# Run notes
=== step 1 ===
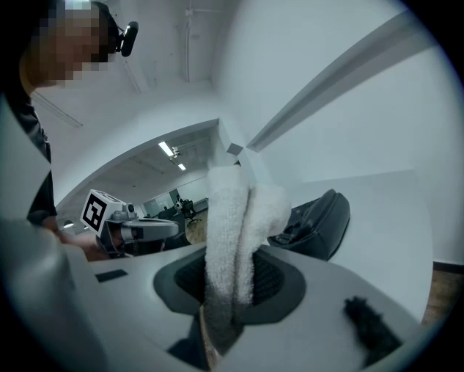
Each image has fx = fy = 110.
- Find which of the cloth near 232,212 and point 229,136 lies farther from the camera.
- point 229,136
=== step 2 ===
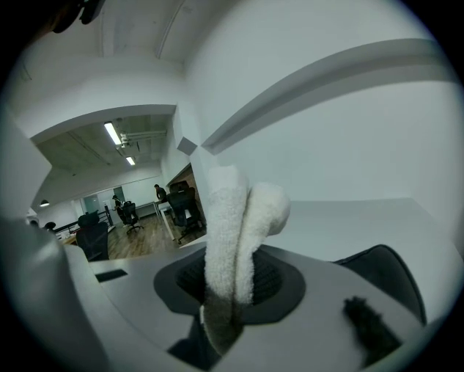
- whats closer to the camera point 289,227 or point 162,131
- point 289,227
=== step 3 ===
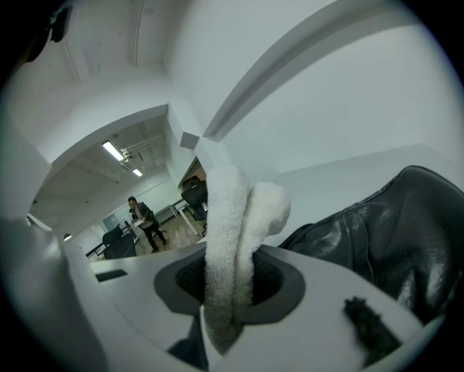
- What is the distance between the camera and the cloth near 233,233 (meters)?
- 0.07 m
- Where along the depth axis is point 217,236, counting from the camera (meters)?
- 0.07 m
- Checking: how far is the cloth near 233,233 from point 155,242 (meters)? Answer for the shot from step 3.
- 4.42 m
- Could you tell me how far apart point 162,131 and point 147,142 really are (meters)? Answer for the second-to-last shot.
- 1.21 m
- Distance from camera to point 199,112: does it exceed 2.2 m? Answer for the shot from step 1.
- no
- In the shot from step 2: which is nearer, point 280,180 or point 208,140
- point 280,180
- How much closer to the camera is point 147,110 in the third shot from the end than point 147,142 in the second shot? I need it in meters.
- 1.96 m
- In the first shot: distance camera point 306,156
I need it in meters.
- 0.95 m
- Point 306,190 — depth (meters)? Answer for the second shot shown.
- 0.66 m
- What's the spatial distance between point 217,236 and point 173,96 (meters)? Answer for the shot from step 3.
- 1.74 m
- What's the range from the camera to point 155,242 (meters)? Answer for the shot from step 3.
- 3.10 m
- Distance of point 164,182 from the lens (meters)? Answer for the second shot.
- 5.23 m
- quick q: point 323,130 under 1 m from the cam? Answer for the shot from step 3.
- yes
